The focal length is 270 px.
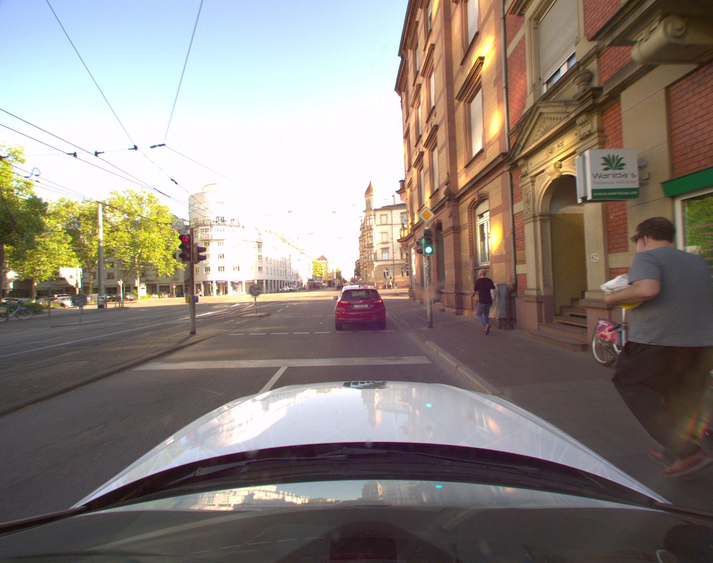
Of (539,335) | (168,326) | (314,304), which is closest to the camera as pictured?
(539,335)

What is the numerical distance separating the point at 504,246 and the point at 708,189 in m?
4.45

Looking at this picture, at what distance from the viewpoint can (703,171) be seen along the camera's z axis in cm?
315

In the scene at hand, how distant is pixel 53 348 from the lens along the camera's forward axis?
6.62 meters

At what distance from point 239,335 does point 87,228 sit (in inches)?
2537

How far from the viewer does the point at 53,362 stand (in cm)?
531

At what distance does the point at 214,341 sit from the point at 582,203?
863 centimetres

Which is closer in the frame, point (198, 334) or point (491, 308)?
point (491, 308)

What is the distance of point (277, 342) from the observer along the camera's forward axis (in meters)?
7.18

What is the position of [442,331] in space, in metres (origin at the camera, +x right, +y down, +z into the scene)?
(2.38, 1.48, 7.83)

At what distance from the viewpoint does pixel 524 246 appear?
668 centimetres

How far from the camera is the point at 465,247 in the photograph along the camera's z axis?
406 inches

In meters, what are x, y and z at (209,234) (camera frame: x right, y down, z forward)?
(-33.32, -9.87, 58.62)

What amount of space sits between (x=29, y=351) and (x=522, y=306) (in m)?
12.3

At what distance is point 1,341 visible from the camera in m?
8.02

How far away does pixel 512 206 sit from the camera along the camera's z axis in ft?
23.9

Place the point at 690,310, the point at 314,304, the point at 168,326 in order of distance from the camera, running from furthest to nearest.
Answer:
the point at 314,304 > the point at 168,326 > the point at 690,310

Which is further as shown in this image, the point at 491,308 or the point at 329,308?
the point at 329,308

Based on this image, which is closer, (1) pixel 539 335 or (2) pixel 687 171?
(2) pixel 687 171

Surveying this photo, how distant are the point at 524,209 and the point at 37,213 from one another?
100.0ft

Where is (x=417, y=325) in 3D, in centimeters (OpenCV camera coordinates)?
(195, 157, 926)

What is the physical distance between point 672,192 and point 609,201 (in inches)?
24.0

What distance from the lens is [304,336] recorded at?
7803mm
